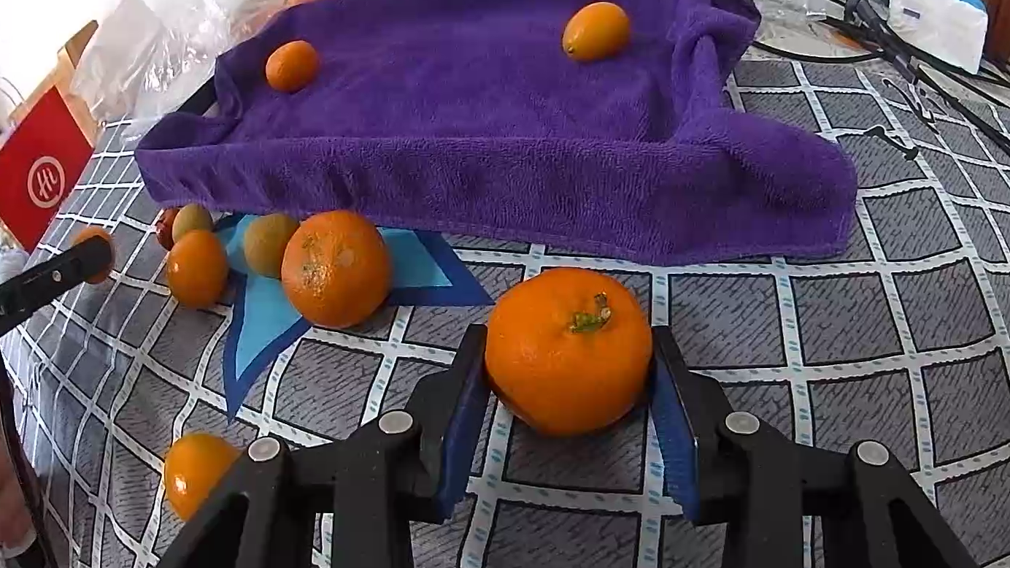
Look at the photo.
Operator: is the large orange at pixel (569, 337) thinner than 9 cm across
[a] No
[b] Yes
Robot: b
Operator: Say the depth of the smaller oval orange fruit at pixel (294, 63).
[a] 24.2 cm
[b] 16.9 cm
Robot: a
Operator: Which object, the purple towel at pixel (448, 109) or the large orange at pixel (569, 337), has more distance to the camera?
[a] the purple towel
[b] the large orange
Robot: a
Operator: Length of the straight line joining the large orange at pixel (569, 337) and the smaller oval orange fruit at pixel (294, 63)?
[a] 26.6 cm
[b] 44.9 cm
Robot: a
